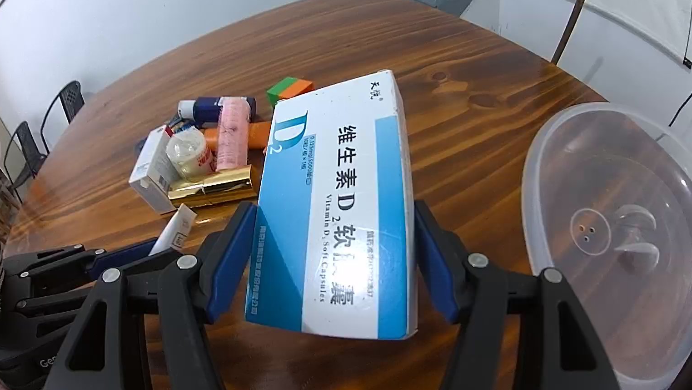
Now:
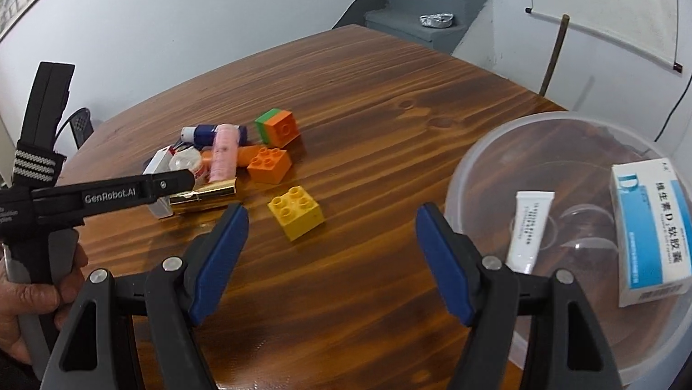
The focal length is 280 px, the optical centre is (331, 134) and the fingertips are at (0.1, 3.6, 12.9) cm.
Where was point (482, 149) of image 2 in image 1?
[546, 134]
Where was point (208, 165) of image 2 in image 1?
[213, 148]
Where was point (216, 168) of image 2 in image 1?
[225, 153]
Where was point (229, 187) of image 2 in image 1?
[242, 179]
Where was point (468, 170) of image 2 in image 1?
[538, 159]
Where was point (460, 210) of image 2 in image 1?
[540, 207]
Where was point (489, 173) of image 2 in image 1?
[550, 163]
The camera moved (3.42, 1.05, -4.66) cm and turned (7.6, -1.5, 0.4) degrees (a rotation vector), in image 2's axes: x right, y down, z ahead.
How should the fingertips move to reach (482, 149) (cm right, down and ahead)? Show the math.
Same point in image 1: (546, 134)
Lens distortion: too large to triangulate
Depth by eye ≈ 18.4 cm
Right of the camera ≈ 11.1 cm
Down from the camera ≈ 1.1 cm
Offset = (right, down, depth) - fingertips = (11.1, 1.1, 18.4) - (0.1, 3.6, 12.9) = (11.0, -2.5, 5.5) cm
Between the fingers? no
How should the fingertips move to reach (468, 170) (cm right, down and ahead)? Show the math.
Same point in image 1: (538, 159)
Lens distortion: too large to triangulate
Depth by eye ≈ 17.0 cm
Right of the camera ≈ 9.2 cm
Down from the camera ≈ 2.4 cm
Offset = (right, down, depth) - fingertips = (9.2, 2.4, 17.0) - (0.1, 3.6, 12.9) = (9.1, -1.2, 4.1) cm
Between the fingers? no
